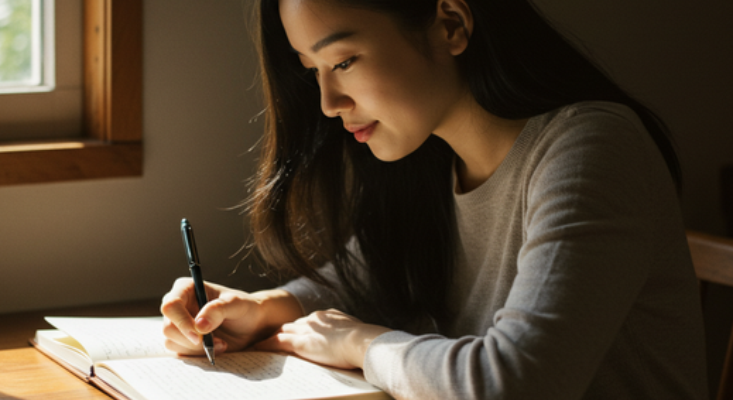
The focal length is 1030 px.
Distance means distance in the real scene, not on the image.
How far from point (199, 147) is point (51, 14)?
32 centimetres

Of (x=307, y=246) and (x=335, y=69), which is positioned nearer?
(x=335, y=69)

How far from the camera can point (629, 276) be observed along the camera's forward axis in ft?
3.59

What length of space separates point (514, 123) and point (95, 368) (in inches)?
24.3

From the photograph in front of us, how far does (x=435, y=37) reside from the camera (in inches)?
50.8

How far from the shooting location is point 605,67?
85.2 inches

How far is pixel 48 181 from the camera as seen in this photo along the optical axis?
1.60 meters

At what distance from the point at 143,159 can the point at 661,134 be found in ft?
2.74

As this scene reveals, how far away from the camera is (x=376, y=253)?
1531 mm

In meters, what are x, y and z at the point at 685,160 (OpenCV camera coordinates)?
(0.71, -0.09, 2.30)

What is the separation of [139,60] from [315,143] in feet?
1.16

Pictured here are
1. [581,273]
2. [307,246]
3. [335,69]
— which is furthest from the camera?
[307,246]

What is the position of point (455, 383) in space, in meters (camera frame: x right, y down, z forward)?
(0.09, 0.19, 1.05)

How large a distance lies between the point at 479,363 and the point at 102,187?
2.78ft

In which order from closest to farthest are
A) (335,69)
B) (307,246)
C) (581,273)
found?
(581,273) → (335,69) → (307,246)

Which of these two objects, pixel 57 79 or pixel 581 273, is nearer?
pixel 581 273

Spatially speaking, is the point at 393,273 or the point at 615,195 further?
the point at 393,273

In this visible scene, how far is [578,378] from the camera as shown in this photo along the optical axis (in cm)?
105

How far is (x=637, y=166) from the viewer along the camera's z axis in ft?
3.85

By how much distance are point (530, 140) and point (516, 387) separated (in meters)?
0.39

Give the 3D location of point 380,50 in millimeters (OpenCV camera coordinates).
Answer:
(17, -184, 1263)

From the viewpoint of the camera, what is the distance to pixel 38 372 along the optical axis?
129 cm

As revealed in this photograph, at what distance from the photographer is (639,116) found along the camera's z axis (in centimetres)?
132
